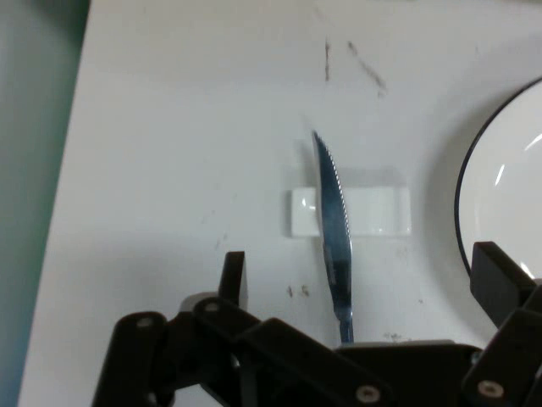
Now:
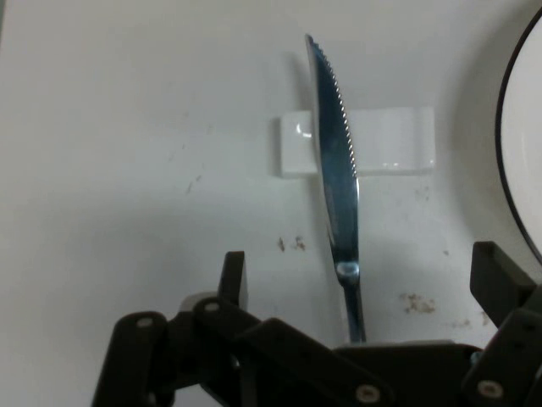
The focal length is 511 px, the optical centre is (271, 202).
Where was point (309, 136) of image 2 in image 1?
[314, 207]
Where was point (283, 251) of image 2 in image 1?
[291, 297]
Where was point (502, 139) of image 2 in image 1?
[459, 214]
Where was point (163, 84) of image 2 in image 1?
[199, 162]
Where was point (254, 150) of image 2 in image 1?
[270, 216]
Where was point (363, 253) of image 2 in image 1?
[355, 300]
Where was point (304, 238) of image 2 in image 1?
[308, 287]
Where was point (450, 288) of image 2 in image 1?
[423, 329]
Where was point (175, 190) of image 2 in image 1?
[206, 246]
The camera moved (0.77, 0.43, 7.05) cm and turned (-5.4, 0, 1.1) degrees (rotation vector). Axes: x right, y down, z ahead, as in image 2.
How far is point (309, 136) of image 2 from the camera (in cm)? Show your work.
Same point in image 1: (314, 207)
Lens distortion: small
Without the rotation = (314, 207) rotated by (5.4, 0, -1.1) degrees = (314, 158)
Disparity in y = 158 − 136 = 22 px
Pixels from centre = 158 − 202 = -44 px
Depth = (focal length × move down − pixels from centre × move ahead) / disparity = (511 × 0.43 − (-44) × 7.05) / 22 = (219.73 − (-310.2)) / 22 = 529.93 / 22 = 24.1 cm
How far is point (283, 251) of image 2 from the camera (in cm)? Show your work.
Same point in image 1: (291, 297)
Lens distortion: small
Without the rotation = (291, 297) rotated by (5.4, 0, -1.1) degrees = (292, 247)
Disparity in x = 292 − 283 = 9 px, too small to triangulate
Estimated depth ≈ 25.9 cm
